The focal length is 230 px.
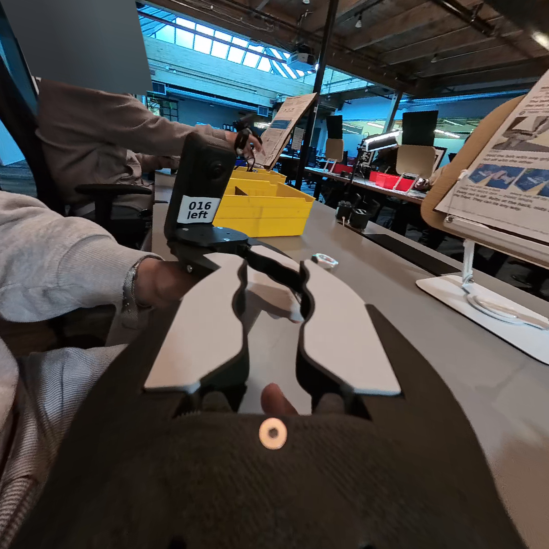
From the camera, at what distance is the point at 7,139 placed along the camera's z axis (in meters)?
3.57

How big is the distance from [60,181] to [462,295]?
1.25 meters

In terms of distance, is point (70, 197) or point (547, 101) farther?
point (70, 197)

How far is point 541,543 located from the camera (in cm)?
15.6

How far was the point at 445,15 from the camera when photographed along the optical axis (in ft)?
12.72

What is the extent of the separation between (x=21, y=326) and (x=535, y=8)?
17.496 ft

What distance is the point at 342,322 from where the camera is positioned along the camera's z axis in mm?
86

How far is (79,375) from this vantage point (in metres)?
0.29

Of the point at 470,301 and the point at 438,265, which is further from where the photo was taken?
the point at 438,265

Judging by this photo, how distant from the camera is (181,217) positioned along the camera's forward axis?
0.22m

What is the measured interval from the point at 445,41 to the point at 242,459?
7.50 m

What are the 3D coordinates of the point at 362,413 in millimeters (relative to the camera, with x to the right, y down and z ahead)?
(24, 37, 62)

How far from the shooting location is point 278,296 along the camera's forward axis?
0.16m

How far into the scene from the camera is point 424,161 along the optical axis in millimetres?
1796

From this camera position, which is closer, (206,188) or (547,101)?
(206,188)

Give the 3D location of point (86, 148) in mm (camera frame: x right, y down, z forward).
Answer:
(-644, -432, 789)

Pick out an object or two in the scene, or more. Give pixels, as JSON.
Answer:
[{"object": "loose nut", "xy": [324, 261]}]

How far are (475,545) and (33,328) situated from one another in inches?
61.35
